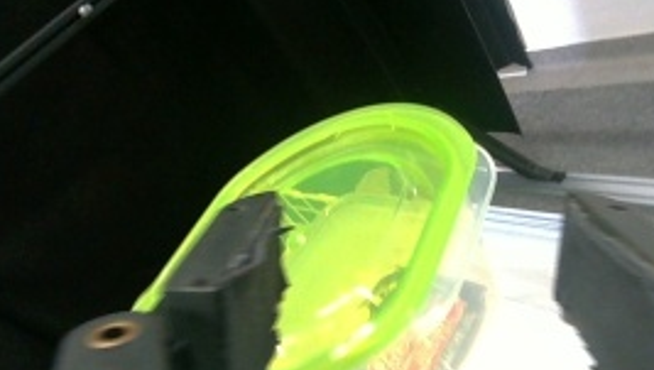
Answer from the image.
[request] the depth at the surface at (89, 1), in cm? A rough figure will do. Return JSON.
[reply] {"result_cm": 109}
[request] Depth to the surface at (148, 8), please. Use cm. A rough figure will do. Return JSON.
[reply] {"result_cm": 119}
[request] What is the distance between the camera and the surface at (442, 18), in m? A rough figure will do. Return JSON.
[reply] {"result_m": 1.30}
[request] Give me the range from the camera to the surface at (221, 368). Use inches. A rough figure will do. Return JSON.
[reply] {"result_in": 3}
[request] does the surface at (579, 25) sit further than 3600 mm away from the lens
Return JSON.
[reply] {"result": false}
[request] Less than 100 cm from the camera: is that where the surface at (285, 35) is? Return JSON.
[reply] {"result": false}
